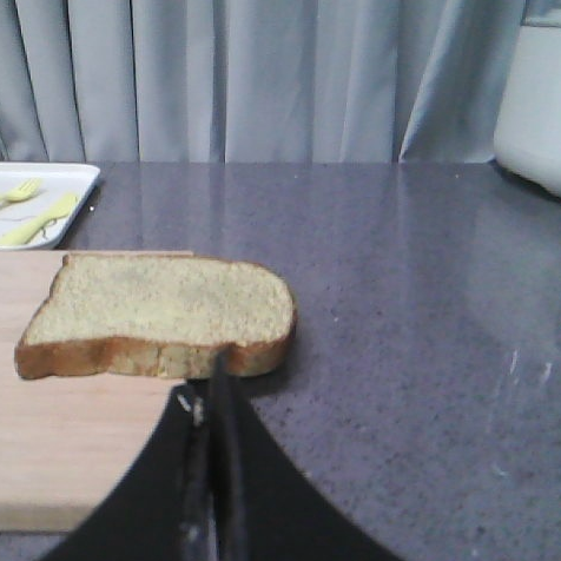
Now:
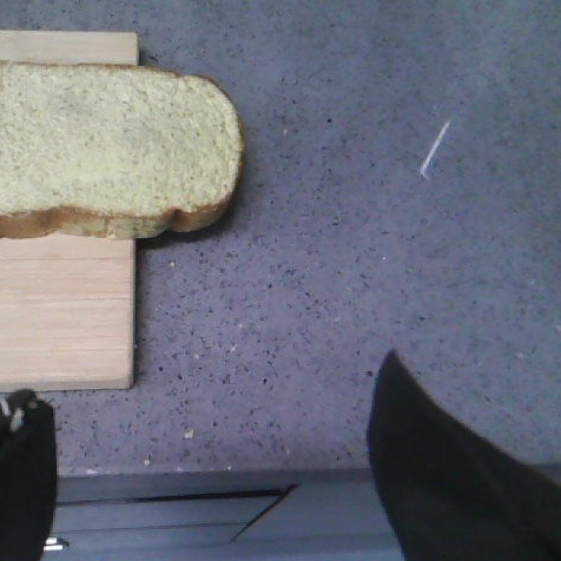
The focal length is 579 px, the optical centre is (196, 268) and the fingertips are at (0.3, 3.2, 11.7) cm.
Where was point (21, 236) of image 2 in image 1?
[70, 373]
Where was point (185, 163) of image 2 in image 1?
[239, 313]
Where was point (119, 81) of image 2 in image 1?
[177, 264]
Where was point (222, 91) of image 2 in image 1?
[272, 272]
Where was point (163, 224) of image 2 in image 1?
[217, 357]
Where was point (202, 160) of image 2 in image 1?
[256, 312]
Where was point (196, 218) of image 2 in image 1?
[252, 355]
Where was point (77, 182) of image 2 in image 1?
[132, 321]
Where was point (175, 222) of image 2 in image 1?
[229, 360]
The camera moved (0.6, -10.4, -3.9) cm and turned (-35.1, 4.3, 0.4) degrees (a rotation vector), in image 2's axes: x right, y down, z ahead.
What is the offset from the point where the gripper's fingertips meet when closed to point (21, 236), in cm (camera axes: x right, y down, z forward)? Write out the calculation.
In image 1: (70, 373)
Lens distortion: small
Without the rotation = (70, 373) rotated by (35.1, -4.3, -0.4) degrees = (9, 0)
Shift in y = 0 - 236 = -236 px
Pixels from centre = 0 - 268 = -268 px
Depth = (focal length · move down - pixels from centre · move ahead) / shift = (579 · (-10.4) - (-268) · (-3.9)) / (-236) = (-6021.6 - 1045.2) / (-236) = -7066.8 / (-236) = 29.9 cm
Right of the camera = (x - centre x) · depth / focal length = (21 - 196) · 29.9 / 579 = -9.0 cm
Down from the camera = (y - centre y) · depth / focal length = (236 - 268) · 29.9 / 579 = -1.7 cm
From the fingertips = (right, down, depth) - fingertips = (-9.0, -1.7, 29.9) - (0.3, 3.2, 11.7) = (-9.3, -4.9, 18.2) cm
Would the fingertips close on that exact spot? no
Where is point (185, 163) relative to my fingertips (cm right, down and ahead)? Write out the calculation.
In image 1: (239, 313)
Lens distortion: small
Without the rotation = (239, 313) rotated by (35.1, -4.3, -0.4) degrees = (196, -75)
Shift in y = -75 - 163 = -238 px
Pixels from centre = -75 - 268 = -343 px
Depth = (focal length · move down - pixels from centre · move ahead) / shift = (579 · (-10.4) - (-343) · (-3.9)) / (-238) = (-6021.6 - 1337.7) / (-238) = -7359.3 / (-238) = 30.9 cm
Right of the camera = (x - centre x) · depth / focal length = (185 - 196) · 30.9 / 579 = -0.6 cm
Down from the camera = (y - centre y) · depth / focal length = (163 - 268) · 30.9 / 579 = -5.6 cm
From the fingertips = (right, down, depth) - fingertips = (-0.6, -5.6, 30.9) - (0.3, 3.2, 11.7) = (-0.9, -8.8, 19.2) cm
Would the fingertips close on that exact spot? no
